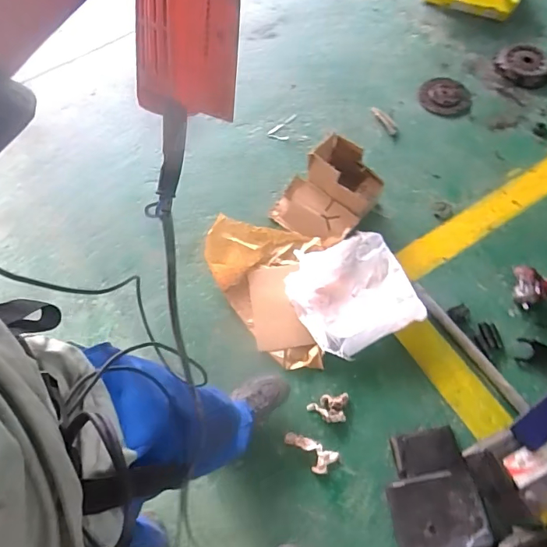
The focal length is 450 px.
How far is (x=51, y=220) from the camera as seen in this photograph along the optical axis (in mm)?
1538

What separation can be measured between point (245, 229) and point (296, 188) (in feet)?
0.71

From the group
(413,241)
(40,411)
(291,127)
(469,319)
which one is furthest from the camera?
(291,127)

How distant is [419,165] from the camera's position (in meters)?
1.59

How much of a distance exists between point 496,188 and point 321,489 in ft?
3.70

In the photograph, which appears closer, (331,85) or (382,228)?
(382,228)

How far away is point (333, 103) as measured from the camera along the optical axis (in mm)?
1704

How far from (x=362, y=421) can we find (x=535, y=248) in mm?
785

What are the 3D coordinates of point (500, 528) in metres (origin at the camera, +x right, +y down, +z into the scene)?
(0.549, 0.617, 1.090)

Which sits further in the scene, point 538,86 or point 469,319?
point 538,86

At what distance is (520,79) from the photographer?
1.70 metres

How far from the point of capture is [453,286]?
4.587ft

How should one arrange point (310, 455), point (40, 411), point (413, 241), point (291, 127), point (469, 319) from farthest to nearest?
point (291, 127)
point (413, 241)
point (469, 319)
point (310, 455)
point (40, 411)

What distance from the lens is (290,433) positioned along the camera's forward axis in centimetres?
123.4

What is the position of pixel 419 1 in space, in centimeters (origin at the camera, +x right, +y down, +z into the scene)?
(59.7, -111.2, 184.1)

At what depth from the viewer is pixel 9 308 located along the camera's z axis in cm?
41.3

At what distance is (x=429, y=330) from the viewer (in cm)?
130.6

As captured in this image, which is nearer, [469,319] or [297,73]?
[469,319]

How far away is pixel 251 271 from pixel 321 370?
1.228 feet

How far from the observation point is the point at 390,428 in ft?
4.02

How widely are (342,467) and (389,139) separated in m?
1.11

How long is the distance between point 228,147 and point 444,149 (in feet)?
2.56

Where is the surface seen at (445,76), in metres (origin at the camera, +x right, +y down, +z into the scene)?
(0.675, -0.773, 1.772)
